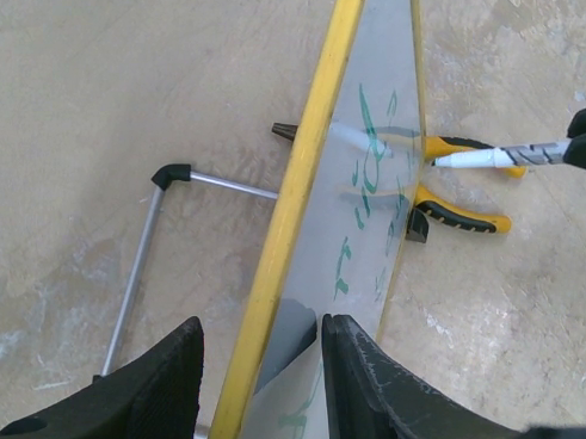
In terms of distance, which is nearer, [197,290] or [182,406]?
[182,406]

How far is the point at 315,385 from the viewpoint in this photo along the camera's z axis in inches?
6.37

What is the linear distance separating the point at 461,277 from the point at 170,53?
24.0 centimetres

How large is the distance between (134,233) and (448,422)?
0.271 metres

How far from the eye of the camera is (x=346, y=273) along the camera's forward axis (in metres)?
0.170

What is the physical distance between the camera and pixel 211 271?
1.043 feet

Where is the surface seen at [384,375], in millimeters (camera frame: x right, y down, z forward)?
(18, 31, 102)

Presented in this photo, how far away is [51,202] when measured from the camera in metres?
0.319

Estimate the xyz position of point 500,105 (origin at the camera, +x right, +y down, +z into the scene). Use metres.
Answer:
(0.142, -0.078, 0.350)

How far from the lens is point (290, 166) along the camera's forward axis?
4.22 inches

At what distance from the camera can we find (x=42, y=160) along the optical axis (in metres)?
0.324

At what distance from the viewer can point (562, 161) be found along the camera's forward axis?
22.0 cm

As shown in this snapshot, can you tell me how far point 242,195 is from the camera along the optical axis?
32.8 centimetres

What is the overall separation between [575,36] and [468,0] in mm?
81

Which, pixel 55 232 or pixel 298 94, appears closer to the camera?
pixel 55 232

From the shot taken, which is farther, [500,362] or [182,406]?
[500,362]

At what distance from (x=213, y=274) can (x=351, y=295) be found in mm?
147

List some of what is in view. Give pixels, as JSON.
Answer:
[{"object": "whiteboard", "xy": [381, 104]}]
